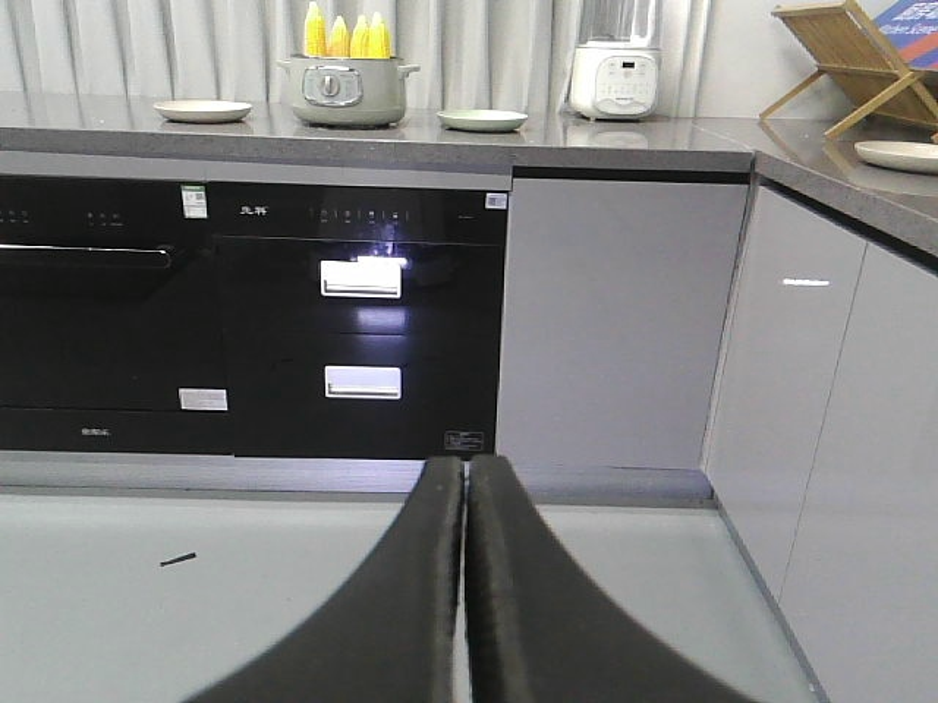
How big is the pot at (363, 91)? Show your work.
True span ≈ 23.5 cm
Edges: (288, 90), (404, 92)
Span in pixels = √((404 − 288)² + (92 − 90)²) = 116 px
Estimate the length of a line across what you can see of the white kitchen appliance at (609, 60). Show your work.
True span ≈ 20.5 cm
Edges: (573, 60), (658, 60)
Span in pixels = 658 − 573 = 85 px
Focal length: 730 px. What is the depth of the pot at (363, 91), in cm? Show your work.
Depth = focal length × true span / span in pixels = 730 × 23.5 / 116 = 147.9 cm
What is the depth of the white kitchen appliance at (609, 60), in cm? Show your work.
Depth = focal length × true span / span in pixels = 730 × 20.5 / 85 = 176.1 cm
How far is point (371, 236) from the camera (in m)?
1.46
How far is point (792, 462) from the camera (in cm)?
121.5
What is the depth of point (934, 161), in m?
1.14
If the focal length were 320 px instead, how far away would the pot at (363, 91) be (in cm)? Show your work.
Depth = focal length × true span / span in pixels = 320 × 23.5 / 116 = 64.8 cm
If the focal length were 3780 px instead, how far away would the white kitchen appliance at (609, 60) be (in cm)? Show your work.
Depth = focal length × true span / span in pixels = 3780 × 20.5 / 85 = 911.6 cm
